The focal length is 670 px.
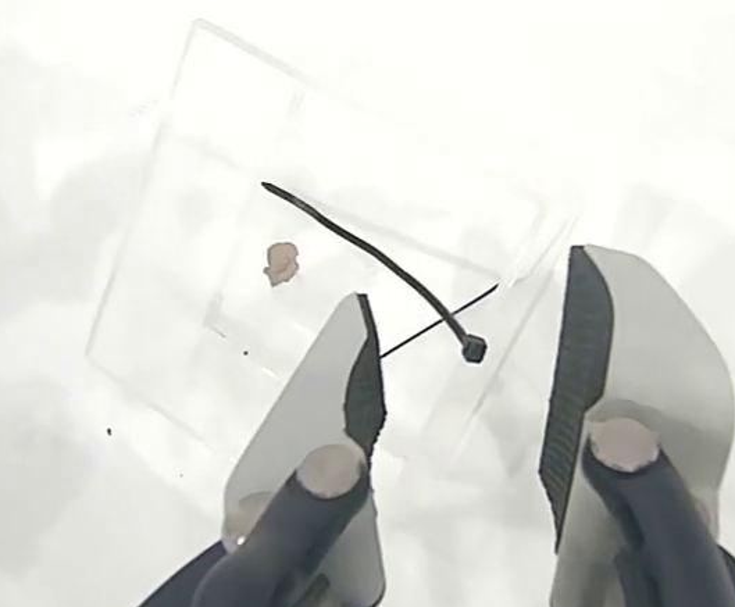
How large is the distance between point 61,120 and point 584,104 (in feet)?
0.583

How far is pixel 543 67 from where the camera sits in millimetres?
166

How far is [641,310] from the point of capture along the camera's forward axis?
0.092 meters

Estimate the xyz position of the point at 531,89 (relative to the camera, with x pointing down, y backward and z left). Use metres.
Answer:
(-0.054, -0.168, -0.041)

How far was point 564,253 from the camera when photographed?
0.171 m

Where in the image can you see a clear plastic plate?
[202,142]

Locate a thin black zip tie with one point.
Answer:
(370, 252)

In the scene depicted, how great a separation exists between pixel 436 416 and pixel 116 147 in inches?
5.43

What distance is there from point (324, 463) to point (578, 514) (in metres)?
0.032

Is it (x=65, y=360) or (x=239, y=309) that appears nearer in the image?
(x=239, y=309)

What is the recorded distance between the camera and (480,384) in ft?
0.618

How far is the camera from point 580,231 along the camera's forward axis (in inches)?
6.63

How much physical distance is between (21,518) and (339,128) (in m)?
0.199

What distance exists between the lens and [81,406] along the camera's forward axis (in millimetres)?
259

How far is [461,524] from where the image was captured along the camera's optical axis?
0.198 m

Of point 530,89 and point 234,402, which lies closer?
point 530,89

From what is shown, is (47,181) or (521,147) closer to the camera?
(521,147)

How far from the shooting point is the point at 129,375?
246 mm

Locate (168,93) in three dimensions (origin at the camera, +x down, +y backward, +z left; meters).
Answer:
(-0.065, -0.222, 0.063)
